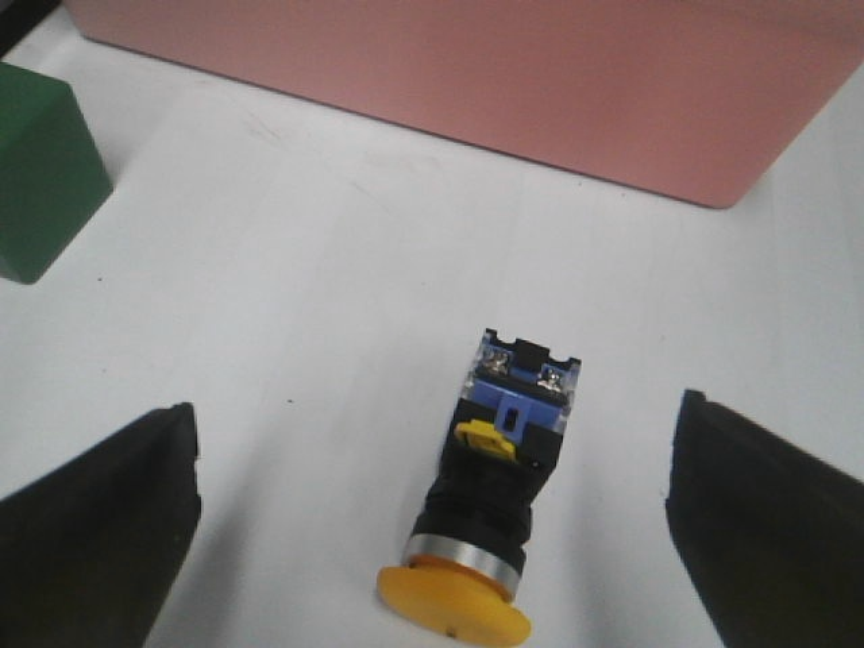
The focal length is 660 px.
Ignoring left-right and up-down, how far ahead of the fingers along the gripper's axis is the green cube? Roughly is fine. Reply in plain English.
113 mm.
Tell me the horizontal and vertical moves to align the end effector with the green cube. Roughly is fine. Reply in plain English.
Move the gripper 115 mm to the left and 32 mm up.
